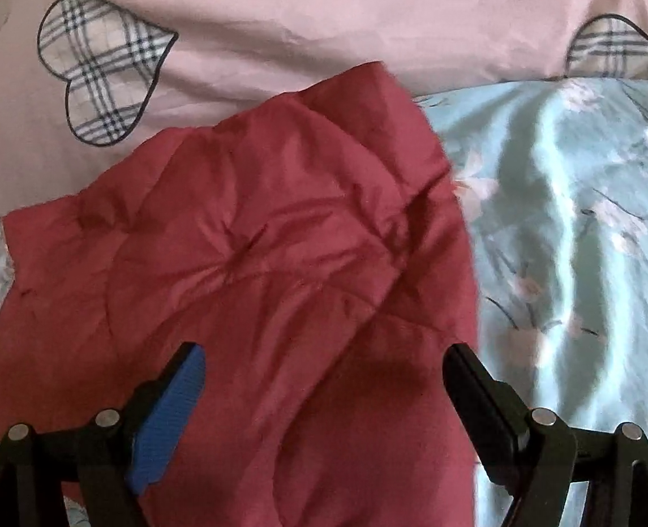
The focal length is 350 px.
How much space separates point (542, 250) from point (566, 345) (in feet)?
0.23

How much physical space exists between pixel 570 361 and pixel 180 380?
0.651 feet

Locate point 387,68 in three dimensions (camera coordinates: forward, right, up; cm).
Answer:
(29.2, 6.2, 18.6)

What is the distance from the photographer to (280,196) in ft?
0.59

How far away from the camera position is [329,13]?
0.26 metres

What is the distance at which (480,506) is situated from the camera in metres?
0.14

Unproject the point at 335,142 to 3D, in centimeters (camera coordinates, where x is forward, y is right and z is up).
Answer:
(18.1, 0.7, 6.5)

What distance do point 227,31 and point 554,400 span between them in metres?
0.39

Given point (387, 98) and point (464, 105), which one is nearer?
point (387, 98)

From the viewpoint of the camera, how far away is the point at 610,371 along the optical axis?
5.62 inches

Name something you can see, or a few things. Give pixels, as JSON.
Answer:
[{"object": "bedsheet", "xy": [627, 260]}]

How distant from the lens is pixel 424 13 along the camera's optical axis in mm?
254

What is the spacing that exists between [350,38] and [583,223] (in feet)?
0.83

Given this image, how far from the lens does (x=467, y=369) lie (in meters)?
0.09

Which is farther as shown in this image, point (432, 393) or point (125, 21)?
point (125, 21)

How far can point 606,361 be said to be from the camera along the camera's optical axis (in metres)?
0.15

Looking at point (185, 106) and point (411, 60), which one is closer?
point (411, 60)

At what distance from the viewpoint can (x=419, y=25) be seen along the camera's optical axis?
0.857 feet
